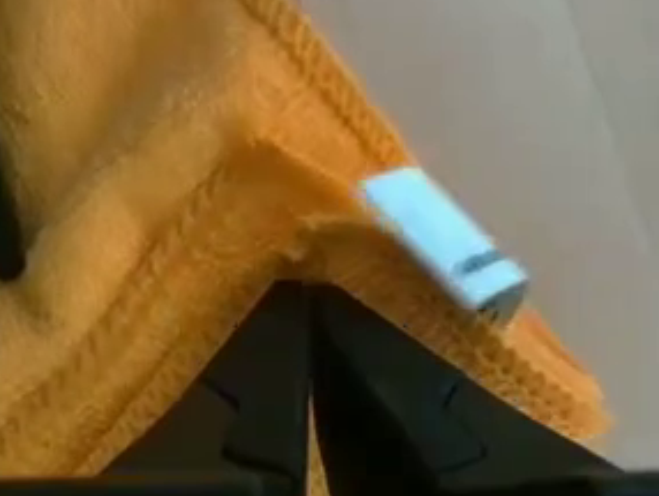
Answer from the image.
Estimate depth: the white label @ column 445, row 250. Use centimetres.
11.2 centimetres.

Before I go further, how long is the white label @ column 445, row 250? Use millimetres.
29 millimetres.

